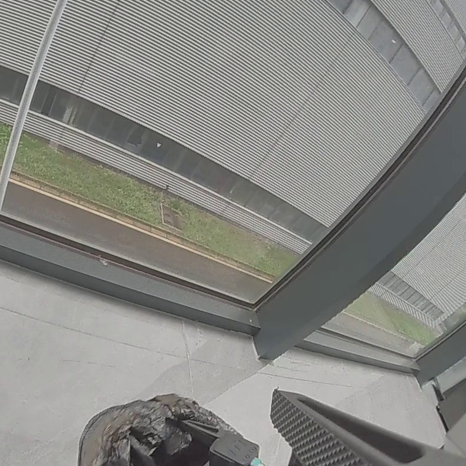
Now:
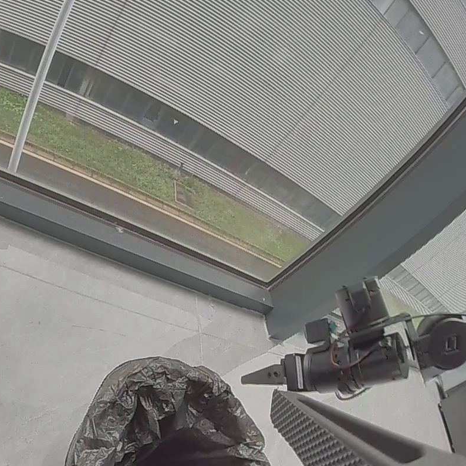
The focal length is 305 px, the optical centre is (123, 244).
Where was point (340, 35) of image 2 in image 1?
[316, 51]
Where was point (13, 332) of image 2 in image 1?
[5, 364]
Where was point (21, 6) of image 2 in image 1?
[1, 38]
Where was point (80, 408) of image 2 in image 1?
[73, 440]
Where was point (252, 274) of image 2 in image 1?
[238, 297]
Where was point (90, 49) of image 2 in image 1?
[72, 77]
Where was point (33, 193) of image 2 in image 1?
[20, 222]
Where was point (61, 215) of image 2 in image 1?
[48, 244]
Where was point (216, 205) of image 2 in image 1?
[203, 225]
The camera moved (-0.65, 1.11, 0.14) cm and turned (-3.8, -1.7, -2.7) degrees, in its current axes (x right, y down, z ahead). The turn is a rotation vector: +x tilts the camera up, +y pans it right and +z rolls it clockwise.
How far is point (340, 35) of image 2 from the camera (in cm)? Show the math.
Same point in image 1: (316, 51)
Lens distortion: too large to triangulate
Depth ≈ 41.1 cm
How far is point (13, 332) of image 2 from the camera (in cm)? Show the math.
Same point in image 1: (5, 364)
Lens distortion: too large to triangulate
Depth ≈ 50.5 cm
